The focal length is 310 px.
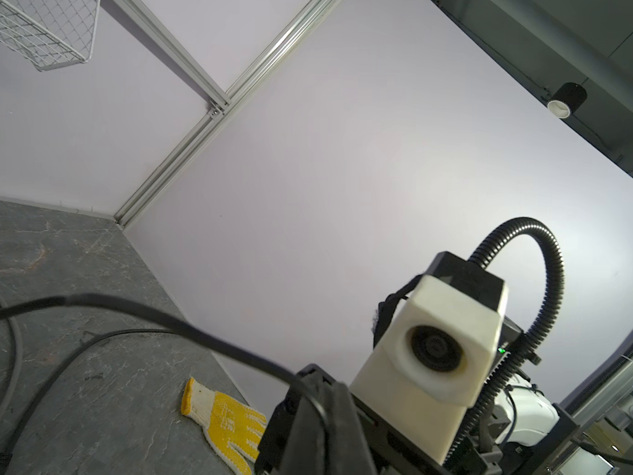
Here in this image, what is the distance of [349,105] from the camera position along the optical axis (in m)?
0.771

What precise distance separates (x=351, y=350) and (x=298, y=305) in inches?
6.30

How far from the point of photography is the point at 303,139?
783mm

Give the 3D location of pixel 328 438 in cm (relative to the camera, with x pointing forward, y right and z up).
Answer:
(7.4, 0.3, -4.4)

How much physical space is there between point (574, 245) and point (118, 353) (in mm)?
921

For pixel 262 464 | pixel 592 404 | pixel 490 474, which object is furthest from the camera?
pixel 592 404

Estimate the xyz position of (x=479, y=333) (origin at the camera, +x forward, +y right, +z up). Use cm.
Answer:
(10.3, 5.4, -2.9)

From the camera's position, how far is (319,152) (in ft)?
2.544

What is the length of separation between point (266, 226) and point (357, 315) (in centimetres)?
30.3

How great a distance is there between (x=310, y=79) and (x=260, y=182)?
0.926ft

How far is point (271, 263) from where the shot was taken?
777 millimetres

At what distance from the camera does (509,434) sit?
0.377 metres

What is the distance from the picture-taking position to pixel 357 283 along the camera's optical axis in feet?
2.446

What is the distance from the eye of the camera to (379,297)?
2.417 ft

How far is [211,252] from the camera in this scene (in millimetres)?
800

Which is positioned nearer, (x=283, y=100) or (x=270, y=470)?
(x=270, y=470)

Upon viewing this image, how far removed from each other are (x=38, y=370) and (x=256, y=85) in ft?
2.284

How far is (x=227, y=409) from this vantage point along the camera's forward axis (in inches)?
23.66

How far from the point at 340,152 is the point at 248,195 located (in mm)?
254

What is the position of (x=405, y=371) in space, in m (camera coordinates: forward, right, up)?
(0.117, 0.033, -0.046)

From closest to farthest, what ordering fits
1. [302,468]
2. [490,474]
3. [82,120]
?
[302,468]
[490,474]
[82,120]

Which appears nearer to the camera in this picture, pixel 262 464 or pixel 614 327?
pixel 262 464

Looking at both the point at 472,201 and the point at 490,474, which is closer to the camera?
the point at 490,474
